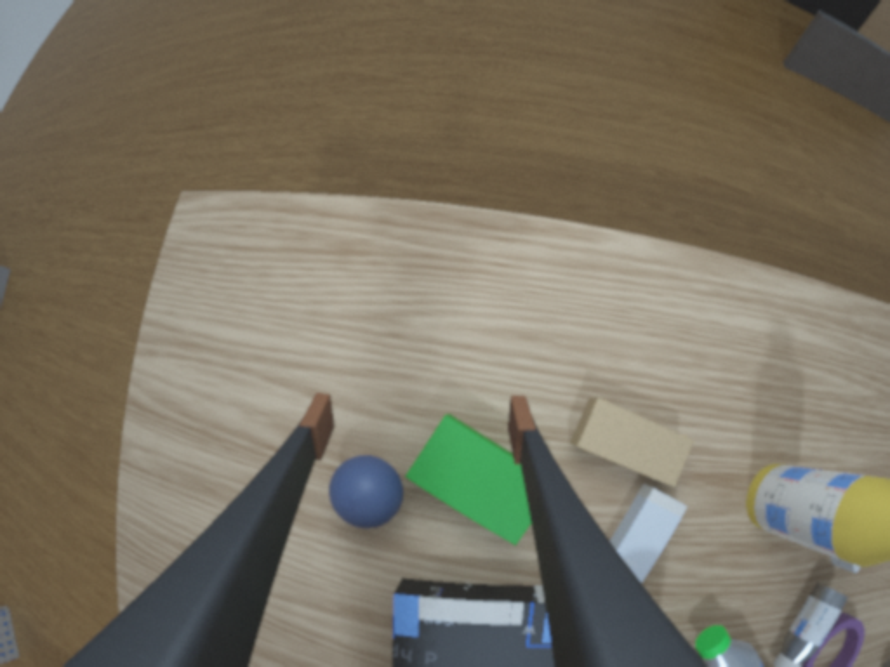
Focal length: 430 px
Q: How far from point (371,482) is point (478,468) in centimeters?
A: 8 centimeters
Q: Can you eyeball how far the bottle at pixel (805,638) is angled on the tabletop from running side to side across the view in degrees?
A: 59 degrees
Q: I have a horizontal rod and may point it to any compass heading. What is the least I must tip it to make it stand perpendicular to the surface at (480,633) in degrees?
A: 90 degrees
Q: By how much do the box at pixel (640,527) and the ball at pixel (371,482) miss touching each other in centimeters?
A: 17 centimeters
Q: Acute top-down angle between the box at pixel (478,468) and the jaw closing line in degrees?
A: 32 degrees
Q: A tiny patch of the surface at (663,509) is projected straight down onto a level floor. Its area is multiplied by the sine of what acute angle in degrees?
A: 90 degrees
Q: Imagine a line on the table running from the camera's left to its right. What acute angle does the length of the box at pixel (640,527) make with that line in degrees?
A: 60 degrees
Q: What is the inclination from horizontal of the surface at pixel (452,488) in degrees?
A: 0 degrees
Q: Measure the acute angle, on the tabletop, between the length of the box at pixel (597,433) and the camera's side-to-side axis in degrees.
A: 25 degrees
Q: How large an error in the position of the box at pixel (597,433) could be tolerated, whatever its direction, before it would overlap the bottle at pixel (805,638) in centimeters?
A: 23 centimeters
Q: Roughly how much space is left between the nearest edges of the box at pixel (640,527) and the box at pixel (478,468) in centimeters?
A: 7 centimeters
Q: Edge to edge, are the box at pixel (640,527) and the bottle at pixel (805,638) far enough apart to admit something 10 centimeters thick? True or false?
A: true
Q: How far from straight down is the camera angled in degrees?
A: 12 degrees
